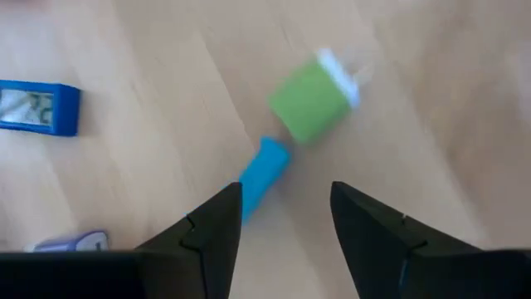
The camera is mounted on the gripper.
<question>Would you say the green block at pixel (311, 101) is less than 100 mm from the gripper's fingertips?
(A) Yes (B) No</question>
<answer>A</answer>
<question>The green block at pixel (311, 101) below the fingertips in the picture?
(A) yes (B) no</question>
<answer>B</answer>
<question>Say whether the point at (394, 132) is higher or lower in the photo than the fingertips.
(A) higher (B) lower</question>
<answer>A</answer>
